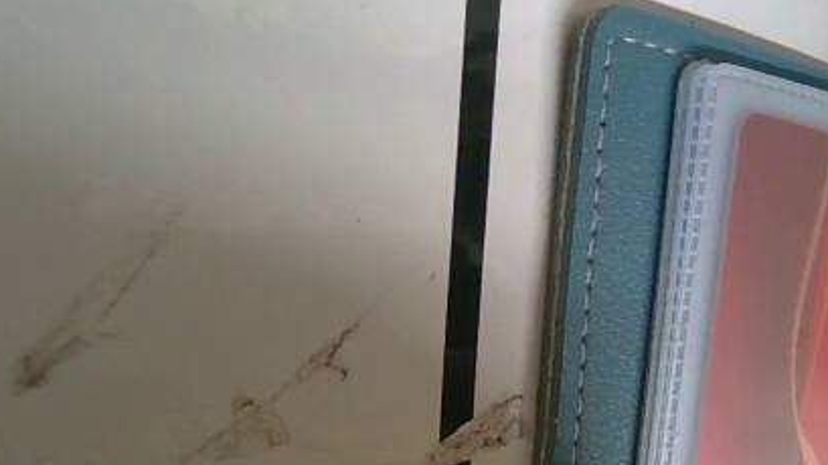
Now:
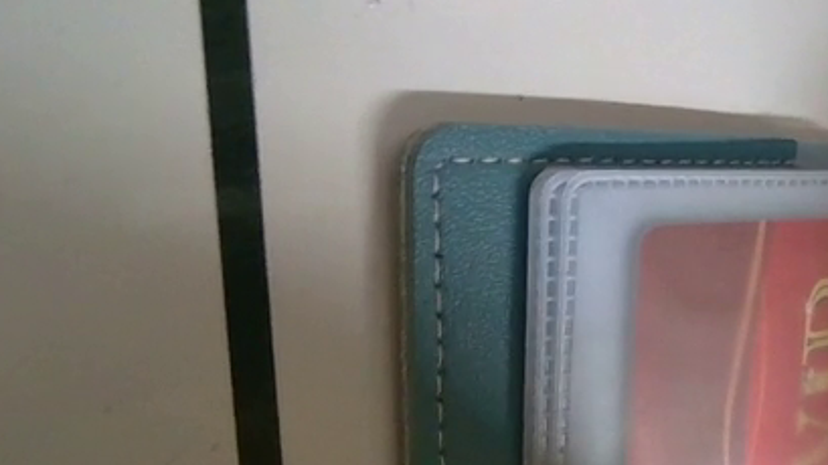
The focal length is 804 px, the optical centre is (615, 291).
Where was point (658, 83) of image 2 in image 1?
[791, 37]
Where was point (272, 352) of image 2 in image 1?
[485, 201]
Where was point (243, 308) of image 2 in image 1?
[471, 154]
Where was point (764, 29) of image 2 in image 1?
out of view
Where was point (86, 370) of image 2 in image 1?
[348, 180]
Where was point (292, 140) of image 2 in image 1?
[525, 15]
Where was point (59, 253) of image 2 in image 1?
[346, 69]
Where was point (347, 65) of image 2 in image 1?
out of view
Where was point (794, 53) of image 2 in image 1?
out of view
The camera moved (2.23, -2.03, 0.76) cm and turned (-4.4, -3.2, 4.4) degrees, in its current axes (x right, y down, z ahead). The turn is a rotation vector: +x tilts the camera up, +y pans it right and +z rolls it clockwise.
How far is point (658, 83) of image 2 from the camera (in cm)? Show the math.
Match in image 1: (791, 37)
Lens distortion: small
Corrected for the turn = (791, 37) rotated by (4.4, 3.2, -4.4) degrees = (821, -52)
Shift in x = 821 − 658 = 163 px
Pixels from centre = 821 − 615 = 206 px
Depth = (focal length × move right − pixels from centre × move ahead) / shift = (804 × 2.23 − 206 × 0.76) / 163 = (1792.92 − 156.56) / 163 = 1636.36 / 163 = 10.0 cm
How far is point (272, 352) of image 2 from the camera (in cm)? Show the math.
Match in image 1: (485, 201)
Lens distortion: small
Corrected for the turn = (485, 201) rotated by (4.4, 3.2, -4.4) degrees = (521, 147)
Shift in x = 521 − 272 = 249 px
Pixels from centre = 521 − 615 = -94 px
Depth = (focal length × move right − pixels from centre × move ahead) / shift = (804 × 2.23 − (-94) × 0.76) / 249 = (1792.92 − (-71.44)) / 249 = 1864.36 / 249 = 7.5 cm
